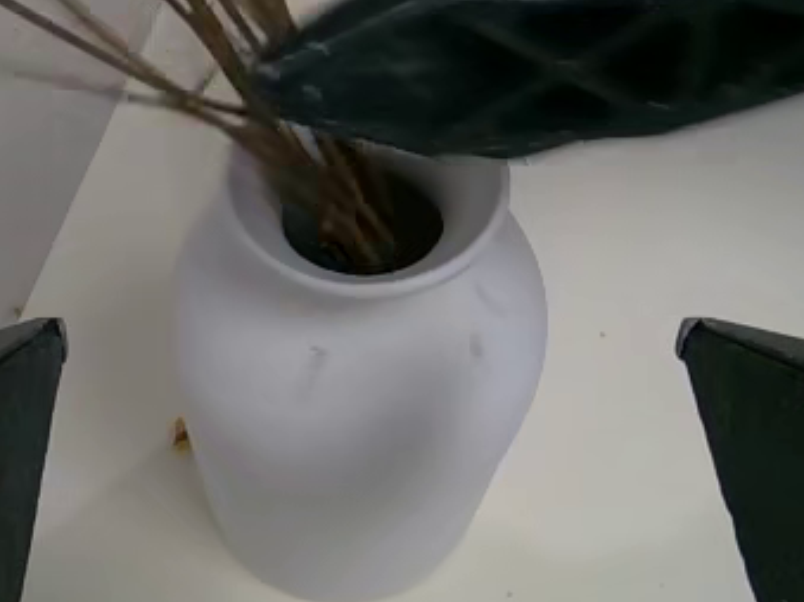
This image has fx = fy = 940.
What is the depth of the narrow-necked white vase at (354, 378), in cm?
16.5
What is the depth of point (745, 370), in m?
0.092
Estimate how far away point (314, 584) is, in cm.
23.1
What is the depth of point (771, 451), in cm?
8.6
